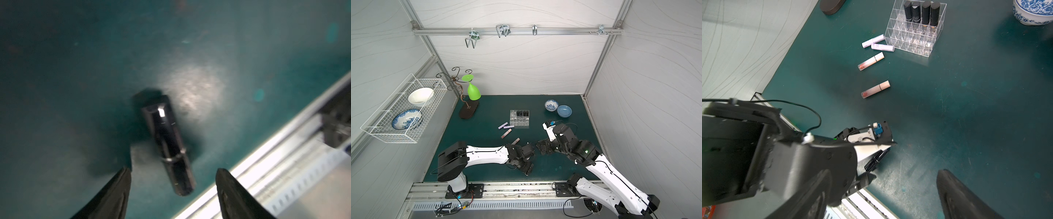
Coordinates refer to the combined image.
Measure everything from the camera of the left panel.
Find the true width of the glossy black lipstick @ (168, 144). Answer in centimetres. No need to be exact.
2 centimetres, roughly.
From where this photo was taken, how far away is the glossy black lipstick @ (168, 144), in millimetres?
The depth is 86 millimetres.
